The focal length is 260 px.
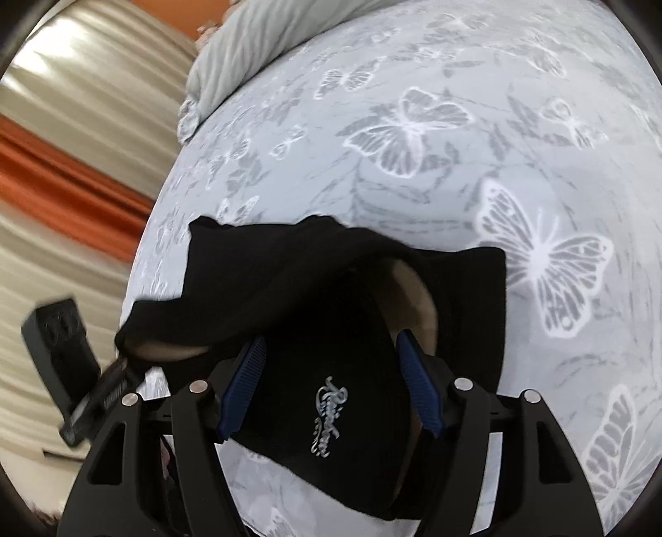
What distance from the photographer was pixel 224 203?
1.233 feet

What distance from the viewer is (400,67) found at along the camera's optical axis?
26.1 cm

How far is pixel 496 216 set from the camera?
0.145m

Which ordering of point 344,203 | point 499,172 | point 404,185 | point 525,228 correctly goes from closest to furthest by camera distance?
point 525,228
point 499,172
point 404,185
point 344,203

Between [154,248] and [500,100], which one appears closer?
[500,100]

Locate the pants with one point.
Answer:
(331, 297)

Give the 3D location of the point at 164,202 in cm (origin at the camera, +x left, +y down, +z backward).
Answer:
(51.9, -21.1, -66.6)

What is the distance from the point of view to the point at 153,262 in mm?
526

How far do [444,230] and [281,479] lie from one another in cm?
24.4

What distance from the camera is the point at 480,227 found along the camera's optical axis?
0.494ft

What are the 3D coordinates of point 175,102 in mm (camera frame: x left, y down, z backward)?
(1114, -1208, -1304)

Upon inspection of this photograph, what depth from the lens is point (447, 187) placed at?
0.173 metres

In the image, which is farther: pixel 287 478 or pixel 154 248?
pixel 154 248

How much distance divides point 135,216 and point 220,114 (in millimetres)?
934

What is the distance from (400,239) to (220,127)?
0.669 metres

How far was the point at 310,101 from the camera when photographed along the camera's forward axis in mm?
347

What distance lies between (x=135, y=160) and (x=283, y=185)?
155.0cm

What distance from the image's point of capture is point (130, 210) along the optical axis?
1134 mm
